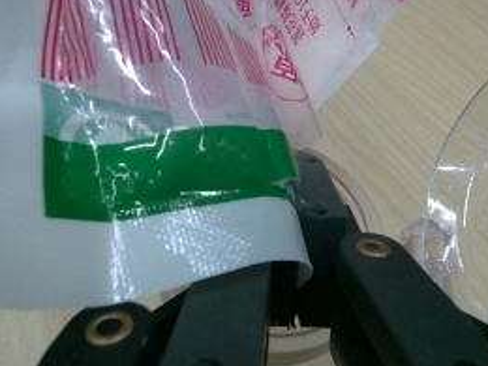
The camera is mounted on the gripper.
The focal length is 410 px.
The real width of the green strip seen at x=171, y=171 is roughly 1.5 centimeters.
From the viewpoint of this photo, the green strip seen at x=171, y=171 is 8.0 centimeters away.
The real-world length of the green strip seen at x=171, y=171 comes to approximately 5.1 centimeters.
